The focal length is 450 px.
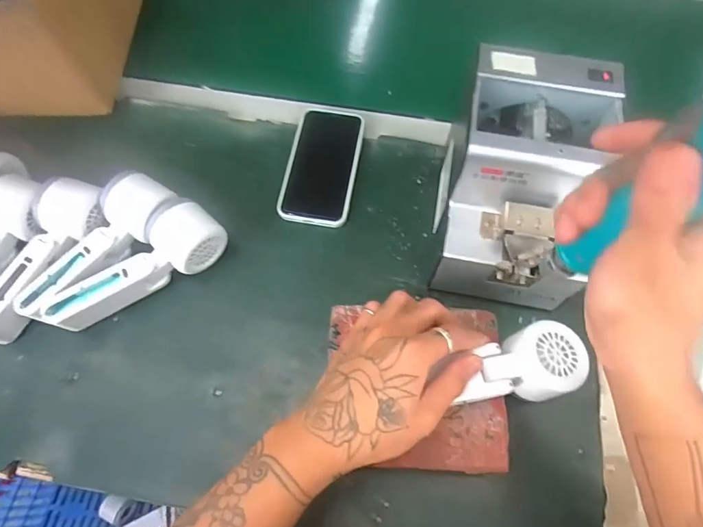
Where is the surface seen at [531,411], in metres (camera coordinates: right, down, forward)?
(0.161, 0.133, 0.402)

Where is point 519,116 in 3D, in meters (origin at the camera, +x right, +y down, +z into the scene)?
(0.155, -0.136, 0.414)

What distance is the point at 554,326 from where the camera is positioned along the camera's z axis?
0.365 m

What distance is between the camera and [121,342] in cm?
43.1

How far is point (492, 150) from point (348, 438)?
232 mm

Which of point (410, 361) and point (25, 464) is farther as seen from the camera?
point (25, 464)

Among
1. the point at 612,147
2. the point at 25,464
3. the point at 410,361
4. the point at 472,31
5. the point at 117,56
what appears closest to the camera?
the point at 612,147

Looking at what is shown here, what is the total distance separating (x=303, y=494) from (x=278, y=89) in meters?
0.969

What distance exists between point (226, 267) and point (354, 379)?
0.214 meters

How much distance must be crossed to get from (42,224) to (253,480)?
1.074 feet

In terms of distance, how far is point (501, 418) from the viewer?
0.360 metres

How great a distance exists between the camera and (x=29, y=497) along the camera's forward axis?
95.3 centimetres

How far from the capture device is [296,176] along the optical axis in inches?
19.61

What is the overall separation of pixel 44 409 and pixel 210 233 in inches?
8.45

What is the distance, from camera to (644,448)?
261 mm

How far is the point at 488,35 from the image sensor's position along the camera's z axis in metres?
1.081

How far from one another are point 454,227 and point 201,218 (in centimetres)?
23.5

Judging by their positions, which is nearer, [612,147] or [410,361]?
[612,147]

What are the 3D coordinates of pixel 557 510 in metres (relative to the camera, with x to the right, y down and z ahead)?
(0.171, 0.205, 0.373)

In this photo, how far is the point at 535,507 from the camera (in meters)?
0.376

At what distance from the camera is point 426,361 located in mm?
308

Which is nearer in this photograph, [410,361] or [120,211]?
[410,361]

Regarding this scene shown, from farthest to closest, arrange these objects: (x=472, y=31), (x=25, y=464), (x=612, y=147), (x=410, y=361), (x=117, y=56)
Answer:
(x=472, y=31), (x=117, y=56), (x=25, y=464), (x=410, y=361), (x=612, y=147)
